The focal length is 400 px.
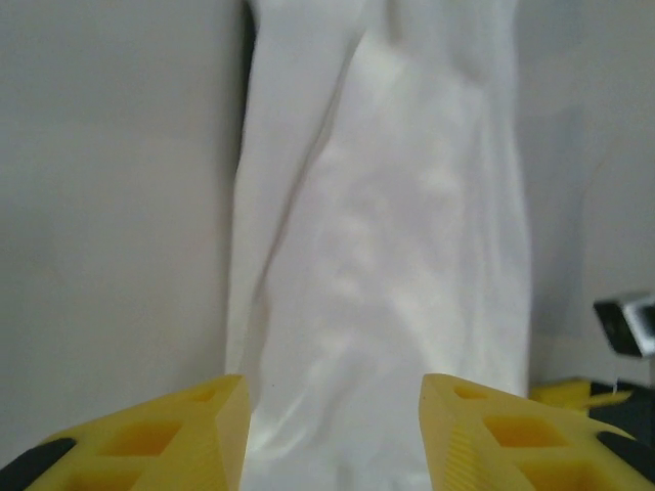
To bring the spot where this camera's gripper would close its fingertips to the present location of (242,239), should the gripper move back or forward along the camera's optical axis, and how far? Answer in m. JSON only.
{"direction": "forward", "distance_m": 0.062}

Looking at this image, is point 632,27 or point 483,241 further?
point 632,27

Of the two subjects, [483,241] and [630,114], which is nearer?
[483,241]

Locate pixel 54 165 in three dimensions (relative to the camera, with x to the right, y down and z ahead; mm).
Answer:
(-80, -24, 117)

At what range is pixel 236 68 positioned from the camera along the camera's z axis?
0.15m

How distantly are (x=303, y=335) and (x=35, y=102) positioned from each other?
0.405ft

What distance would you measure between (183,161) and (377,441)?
163 millimetres

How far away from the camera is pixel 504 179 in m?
0.28

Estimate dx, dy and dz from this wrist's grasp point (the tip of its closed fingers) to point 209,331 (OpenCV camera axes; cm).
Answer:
(-4.5, -0.3, 5.4)

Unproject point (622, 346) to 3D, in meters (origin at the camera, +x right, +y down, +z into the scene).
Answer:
(0.209, 0.072, 0.282)

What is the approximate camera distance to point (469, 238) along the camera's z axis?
25.2 cm

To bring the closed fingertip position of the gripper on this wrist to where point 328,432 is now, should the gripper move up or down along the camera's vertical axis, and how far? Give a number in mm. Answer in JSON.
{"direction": "down", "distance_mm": 51}

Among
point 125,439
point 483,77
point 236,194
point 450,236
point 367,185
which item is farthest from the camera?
point 483,77

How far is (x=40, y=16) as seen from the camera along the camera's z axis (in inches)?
4.53

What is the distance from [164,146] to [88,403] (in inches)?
3.37

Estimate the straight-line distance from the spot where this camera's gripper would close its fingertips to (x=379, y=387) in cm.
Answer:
11.9

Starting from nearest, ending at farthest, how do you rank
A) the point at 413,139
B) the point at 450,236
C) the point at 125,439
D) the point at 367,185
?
the point at 125,439
the point at 367,185
the point at 413,139
the point at 450,236

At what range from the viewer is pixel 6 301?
0.11 metres

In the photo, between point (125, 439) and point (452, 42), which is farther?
point (452, 42)

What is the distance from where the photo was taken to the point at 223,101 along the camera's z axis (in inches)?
5.92

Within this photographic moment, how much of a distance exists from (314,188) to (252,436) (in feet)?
0.34

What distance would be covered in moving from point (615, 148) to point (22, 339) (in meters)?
0.54

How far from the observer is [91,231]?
0.12m

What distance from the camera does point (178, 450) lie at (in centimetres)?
6.1

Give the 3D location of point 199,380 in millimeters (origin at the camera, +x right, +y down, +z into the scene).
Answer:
(-47, 49, 145)

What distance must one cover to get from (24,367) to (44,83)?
0.08m

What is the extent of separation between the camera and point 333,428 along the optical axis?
0.607 feet
